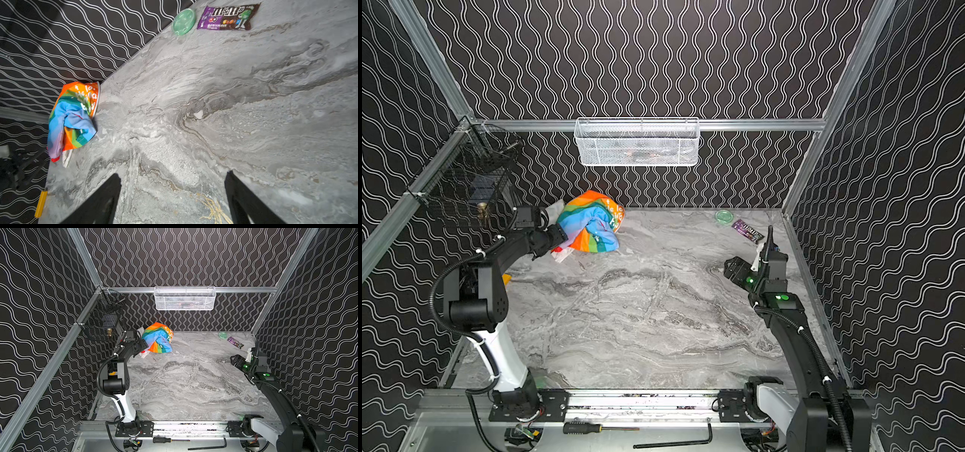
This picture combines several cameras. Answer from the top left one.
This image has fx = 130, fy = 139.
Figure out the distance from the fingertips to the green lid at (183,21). The green lid at (183,21) is 381 mm away.
